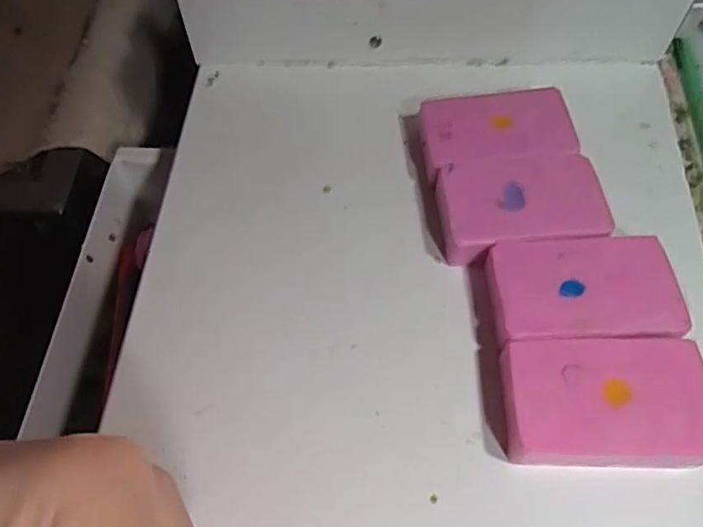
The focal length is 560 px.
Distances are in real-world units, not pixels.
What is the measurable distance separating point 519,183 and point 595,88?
3.94 inches

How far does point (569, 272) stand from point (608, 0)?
0.490ft

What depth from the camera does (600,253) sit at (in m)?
0.239

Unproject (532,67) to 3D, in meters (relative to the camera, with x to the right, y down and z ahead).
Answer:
(0.096, -0.104, 0.325)

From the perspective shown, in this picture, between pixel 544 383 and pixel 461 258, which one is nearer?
pixel 544 383

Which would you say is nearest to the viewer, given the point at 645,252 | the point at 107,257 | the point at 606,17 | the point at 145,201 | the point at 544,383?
the point at 544,383

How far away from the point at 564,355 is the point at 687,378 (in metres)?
0.042

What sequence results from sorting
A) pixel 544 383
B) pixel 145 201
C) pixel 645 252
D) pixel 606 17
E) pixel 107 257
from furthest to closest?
pixel 145 201 > pixel 107 257 > pixel 606 17 > pixel 645 252 > pixel 544 383

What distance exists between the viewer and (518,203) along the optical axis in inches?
9.86

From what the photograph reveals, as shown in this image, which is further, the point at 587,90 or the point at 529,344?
the point at 587,90

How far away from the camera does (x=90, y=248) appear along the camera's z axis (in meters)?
0.328

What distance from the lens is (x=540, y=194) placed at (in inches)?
9.92

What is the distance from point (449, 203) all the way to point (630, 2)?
0.461 ft

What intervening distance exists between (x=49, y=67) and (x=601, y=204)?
512 millimetres

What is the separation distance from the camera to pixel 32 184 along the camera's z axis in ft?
1.291

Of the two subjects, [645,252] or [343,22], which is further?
[343,22]

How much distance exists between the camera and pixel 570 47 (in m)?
0.317

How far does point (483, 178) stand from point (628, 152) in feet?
0.286

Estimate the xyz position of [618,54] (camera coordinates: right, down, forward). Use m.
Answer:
(0.137, -0.106, 0.316)

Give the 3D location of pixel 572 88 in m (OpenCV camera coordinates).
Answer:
(0.116, -0.090, 0.320)

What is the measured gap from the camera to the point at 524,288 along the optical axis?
0.231m

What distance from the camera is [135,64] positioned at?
1.605ft

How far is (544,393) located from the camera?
0.684 feet
